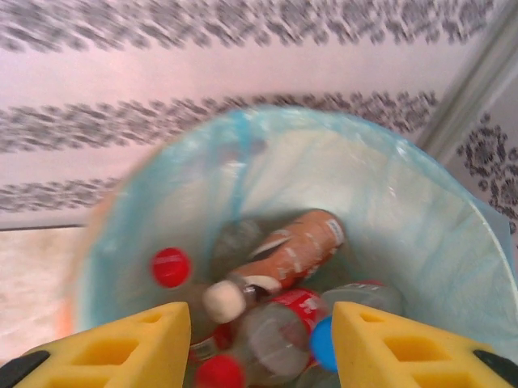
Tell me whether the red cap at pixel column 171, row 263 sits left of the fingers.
yep
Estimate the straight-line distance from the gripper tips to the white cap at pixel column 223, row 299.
roughly 6.9in
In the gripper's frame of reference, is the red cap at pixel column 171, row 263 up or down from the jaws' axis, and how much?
3.2in down
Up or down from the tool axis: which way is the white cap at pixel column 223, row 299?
down
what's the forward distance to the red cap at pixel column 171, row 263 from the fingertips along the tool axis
roughly 5.3in
